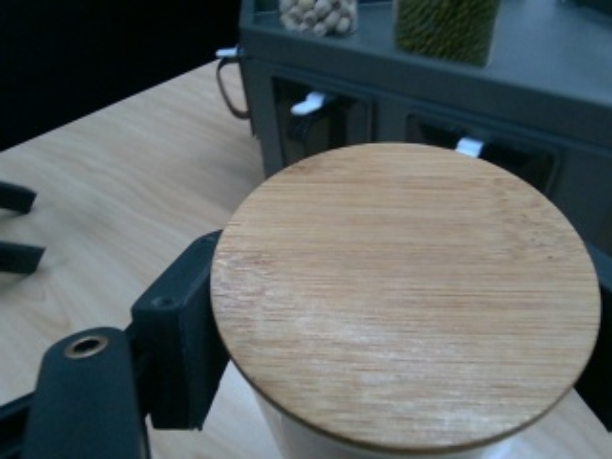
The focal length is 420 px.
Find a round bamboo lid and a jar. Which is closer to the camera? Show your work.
Round bamboo lid: at (406, 284), depth ≈ 7.0 cm
Jar: at (444, 27), depth ≈ 23.6 cm
Compare the depths: 7.0 < 23.6
Closer to the camera: round bamboo lid
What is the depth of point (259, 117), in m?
0.325
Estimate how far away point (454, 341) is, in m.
0.063
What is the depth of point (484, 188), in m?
0.086
